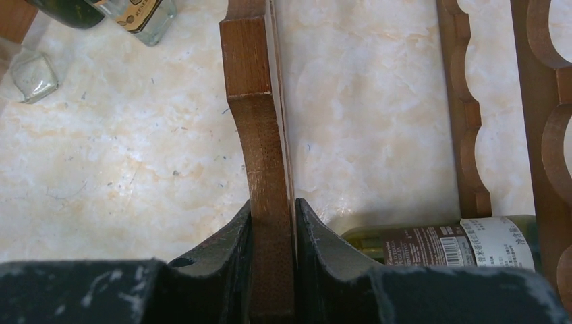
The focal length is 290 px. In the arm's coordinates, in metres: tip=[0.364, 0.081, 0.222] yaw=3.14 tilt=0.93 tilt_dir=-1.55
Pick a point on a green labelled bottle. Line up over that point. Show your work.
Green labelled bottle: pixel (493, 241)
Going straight down, the gripper lands at: (278, 204)
Offset right in the picture: about 0.189 m
Offset up in the picture: about -0.042 m
Picture right, in the arm's axes = (cos(yaw), sin(yaw)) = (cos(3.14), sin(3.14)) = (-1.000, 0.002)
Picture up, in the arm's axes = (-sin(yaw), cos(yaw)) = (-0.002, -1.000)
Move = offset right * picture right + offset up * picture up = 0.189 * (-1.000, 0.002) + (-0.042) * (-0.002, -1.000) = (-0.189, 0.042) m
Target = tip + move = (0.364, 0.081) + (-0.189, 0.042) = (0.175, 0.123) m
Distance to move = sqrt((-0.189)^2 + 0.042^2) = 0.194 m
Lined up before moving (within 0.02 m)? 0.194 >= 0.02, so no
